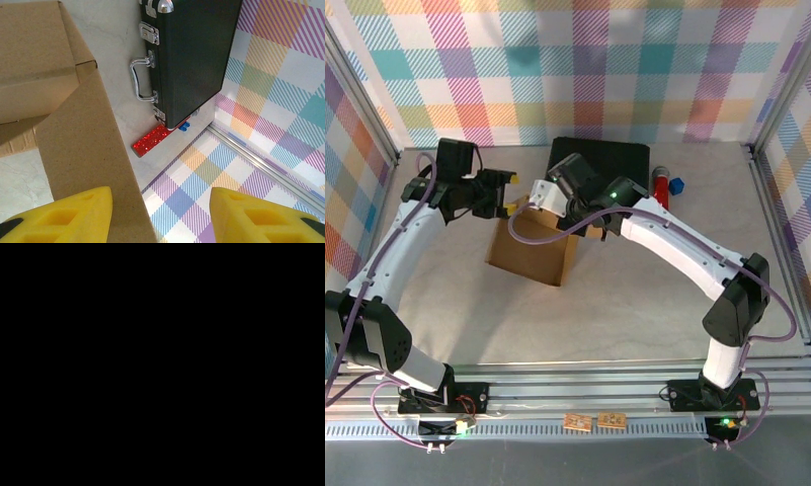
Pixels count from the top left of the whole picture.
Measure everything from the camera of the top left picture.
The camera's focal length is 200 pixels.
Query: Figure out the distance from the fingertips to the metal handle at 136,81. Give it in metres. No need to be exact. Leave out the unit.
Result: 0.31
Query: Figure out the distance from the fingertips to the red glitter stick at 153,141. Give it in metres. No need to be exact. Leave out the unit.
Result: 0.43
